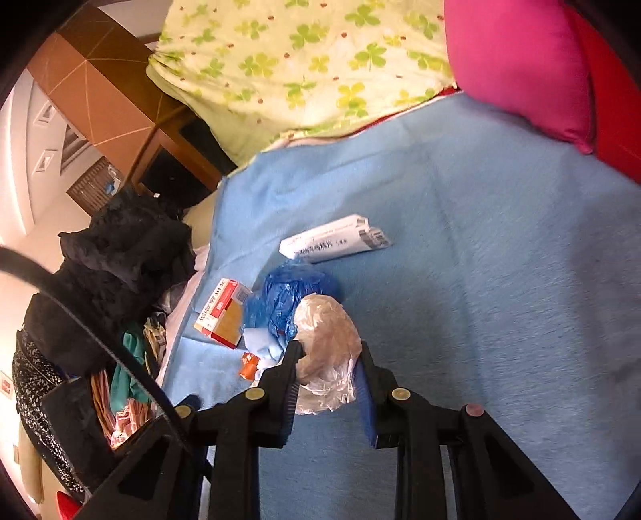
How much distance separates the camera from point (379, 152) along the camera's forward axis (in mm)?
366

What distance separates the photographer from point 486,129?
244 millimetres

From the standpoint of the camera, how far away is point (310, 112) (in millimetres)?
574

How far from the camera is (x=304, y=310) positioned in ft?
0.42

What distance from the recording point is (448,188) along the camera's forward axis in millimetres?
226

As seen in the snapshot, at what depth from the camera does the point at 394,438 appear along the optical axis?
6.5 cm

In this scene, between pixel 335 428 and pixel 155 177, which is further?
pixel 155 177

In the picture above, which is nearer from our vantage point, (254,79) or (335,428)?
(335,428)

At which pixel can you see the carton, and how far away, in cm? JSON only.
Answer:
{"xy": [222, 316], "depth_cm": 28.3}

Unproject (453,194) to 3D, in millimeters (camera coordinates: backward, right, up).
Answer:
(-218, 132, 90)

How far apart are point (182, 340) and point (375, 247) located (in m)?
0.40

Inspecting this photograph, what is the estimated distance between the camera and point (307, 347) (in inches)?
4.46

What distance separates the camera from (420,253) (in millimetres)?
209

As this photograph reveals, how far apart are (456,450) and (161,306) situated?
73.4 cm

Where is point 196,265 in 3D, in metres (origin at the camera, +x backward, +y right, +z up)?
(-0.625, -0.360, 0.048)

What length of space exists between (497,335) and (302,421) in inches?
6.64

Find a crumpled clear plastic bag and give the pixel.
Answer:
(325, 320)

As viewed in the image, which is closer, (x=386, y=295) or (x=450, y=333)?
(x=450, y=333)

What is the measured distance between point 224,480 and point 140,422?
1.545 feet

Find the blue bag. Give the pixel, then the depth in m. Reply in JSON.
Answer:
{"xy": [289, 296], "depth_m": 0.199}
